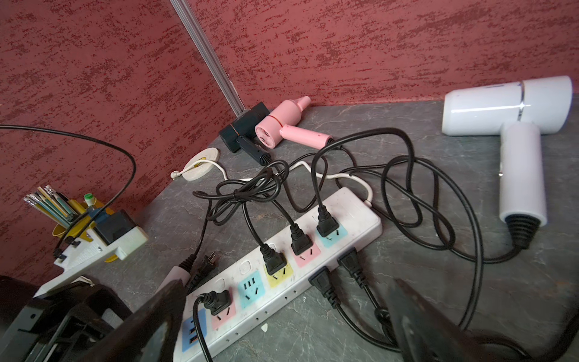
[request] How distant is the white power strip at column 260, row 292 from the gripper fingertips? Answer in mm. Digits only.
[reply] 185
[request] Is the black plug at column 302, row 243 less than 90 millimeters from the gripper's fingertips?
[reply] No.
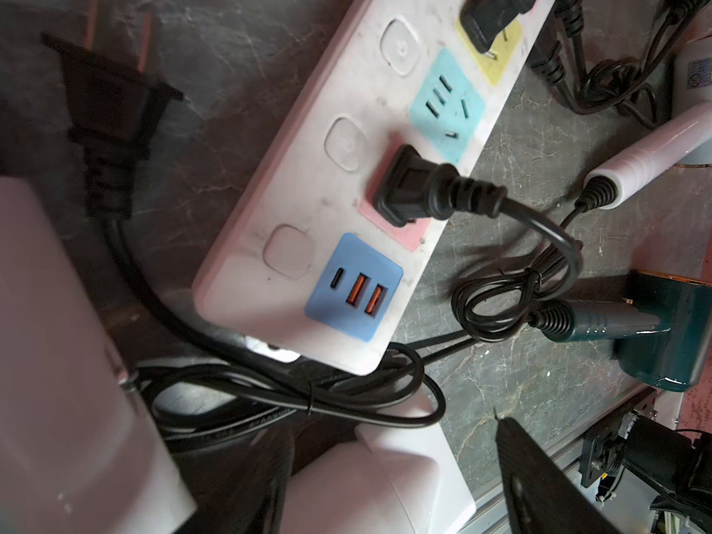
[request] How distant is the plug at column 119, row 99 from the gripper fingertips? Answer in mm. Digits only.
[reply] 124
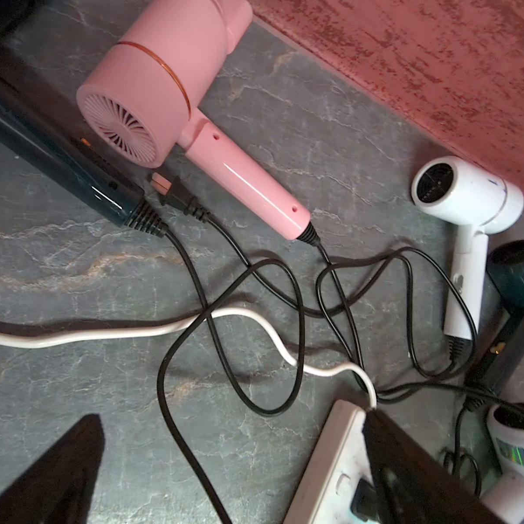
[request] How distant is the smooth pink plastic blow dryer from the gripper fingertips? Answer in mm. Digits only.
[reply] 183
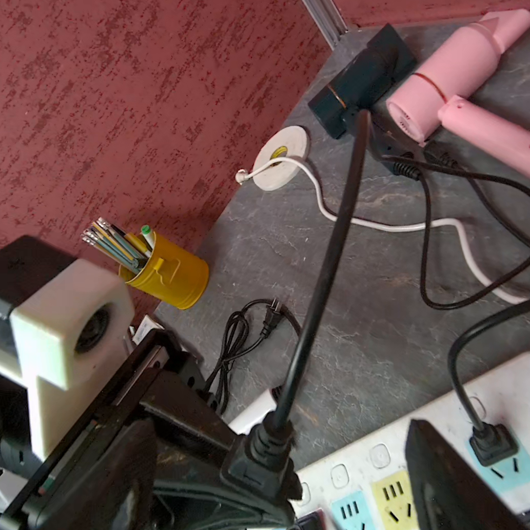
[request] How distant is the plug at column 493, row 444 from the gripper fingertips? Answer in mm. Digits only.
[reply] 218
